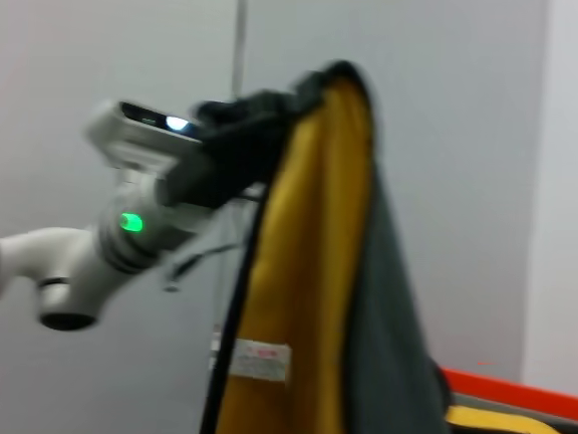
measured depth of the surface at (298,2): 74.4 cm.
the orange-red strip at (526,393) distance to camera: 63.3 cm.
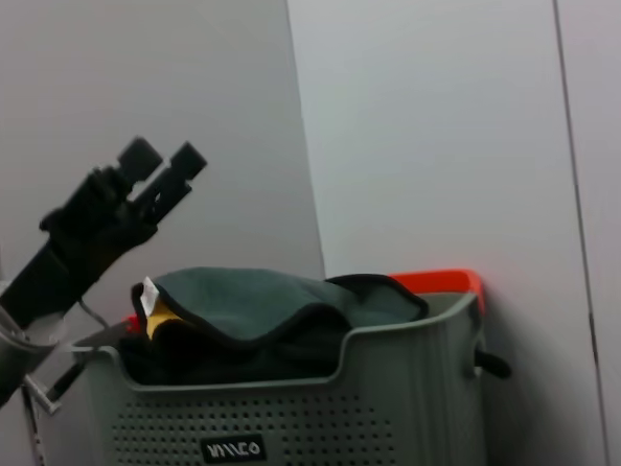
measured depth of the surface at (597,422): 56.8 cm.
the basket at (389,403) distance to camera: 47.0 cm.
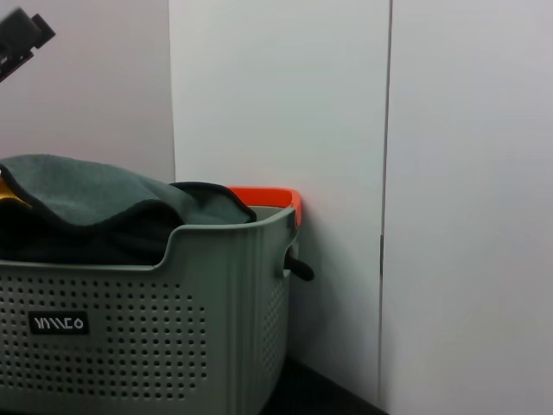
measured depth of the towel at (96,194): 49.9 cm.
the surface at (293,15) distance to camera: 61.0 cm.
